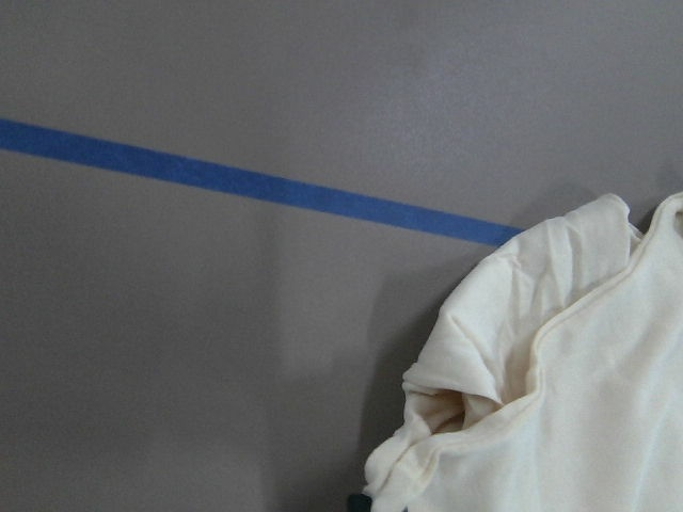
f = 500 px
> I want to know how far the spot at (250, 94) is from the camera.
Around 19.1 centimeters.
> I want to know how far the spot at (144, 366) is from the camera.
Around 16.9 centimeters.
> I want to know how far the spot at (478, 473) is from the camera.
Around 19.6 centimeters.
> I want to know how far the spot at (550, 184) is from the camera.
Around 22.6 centimeters.
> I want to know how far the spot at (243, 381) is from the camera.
Around 17.8 centimeters.
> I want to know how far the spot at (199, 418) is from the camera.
Around 17.3 centimeters.
